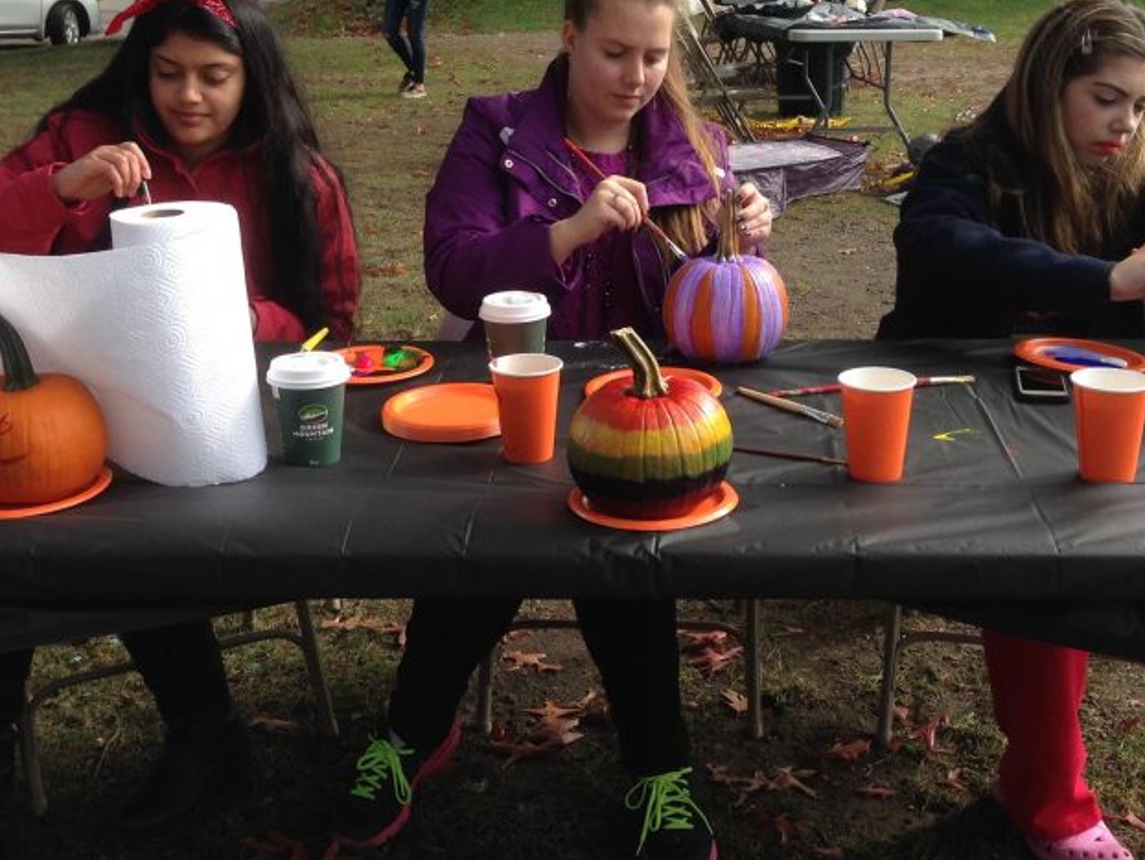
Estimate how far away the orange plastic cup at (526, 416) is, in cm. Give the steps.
Edge pixels: (526, 353), (526, 465)
Real span ≈ 15.4 cm
Span in the image = 465 - 353 = 112 px
Focal length ≈ 1360 px
Depth = focal length * real span / span in the image = 1360 * 15.4 / 112 = 187.0 cm
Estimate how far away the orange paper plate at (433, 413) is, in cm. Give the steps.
Edge pixels: (380, 415), (498, 412)
Real span ≈ 17.6 cm
Span in the image = sqrt((498 - 380)^2 + (415 - 412)^2) = 118 px
Depth = focal length * real span / span in the image = 1360 * 17.6 / 118 = 202.8 cm
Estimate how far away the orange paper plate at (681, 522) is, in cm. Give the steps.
Edge pixels: (569, 510), (739, 501)
Real span ≈ 21.3 cm
Span in the image = sqrt((739 - 569)^2 + (510 - 501)^2) = 170 px
Depth = focal length * real span / span in the image = 1360 * 21.3 / 170 = 170.4 cm
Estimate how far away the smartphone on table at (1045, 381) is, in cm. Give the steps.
Edge pixels: (1013, 382), (1069, 387)
Real span ≈ 8.9 cm
Span in the image = sqrt((1069 - 1013)^2 + (387 - 382)^2) = 56 px
Depth = focal length * real span / span in the image = 1360 * 8.9 / 56 = 216.1 cm
